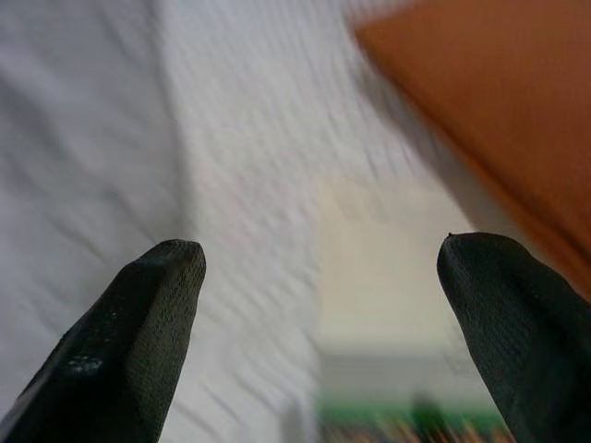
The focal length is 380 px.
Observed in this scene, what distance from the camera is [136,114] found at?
16.13 inches

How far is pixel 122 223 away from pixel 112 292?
269mm

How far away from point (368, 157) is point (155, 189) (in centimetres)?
20.1

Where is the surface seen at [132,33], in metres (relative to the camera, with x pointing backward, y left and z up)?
(-0.506, 0.228, 0.258)

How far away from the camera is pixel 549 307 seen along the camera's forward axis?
0.205 feet

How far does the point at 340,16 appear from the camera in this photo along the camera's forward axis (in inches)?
19.97

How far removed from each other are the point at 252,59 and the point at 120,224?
0.285m

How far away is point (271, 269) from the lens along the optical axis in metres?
0.302

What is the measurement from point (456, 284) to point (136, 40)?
54.6 cm

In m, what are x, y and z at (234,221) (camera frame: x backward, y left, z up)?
(-0.339, 0.059, 0.001)

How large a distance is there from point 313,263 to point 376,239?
0.054 metres

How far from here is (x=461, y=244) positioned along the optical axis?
0.302 ft

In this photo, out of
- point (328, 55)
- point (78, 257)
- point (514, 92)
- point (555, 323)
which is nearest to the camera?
point (555, 323)

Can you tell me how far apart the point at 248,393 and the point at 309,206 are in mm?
160

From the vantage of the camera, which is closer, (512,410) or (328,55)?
(512,410)

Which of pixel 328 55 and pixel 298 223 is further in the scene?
pixel 328 55

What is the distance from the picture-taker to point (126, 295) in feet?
0.227

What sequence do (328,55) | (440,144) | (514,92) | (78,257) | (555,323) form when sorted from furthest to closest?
1. (328,55)
2. (440,144)
3. (78,257)
4. (514,92)
5. (555,323)

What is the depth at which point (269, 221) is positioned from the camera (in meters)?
0.332

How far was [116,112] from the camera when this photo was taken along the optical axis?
1.359ft

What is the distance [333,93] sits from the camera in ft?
1.371

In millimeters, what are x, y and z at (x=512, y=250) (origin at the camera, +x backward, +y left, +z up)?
(-79, -45, -6)

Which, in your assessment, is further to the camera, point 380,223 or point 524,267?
point 380,223
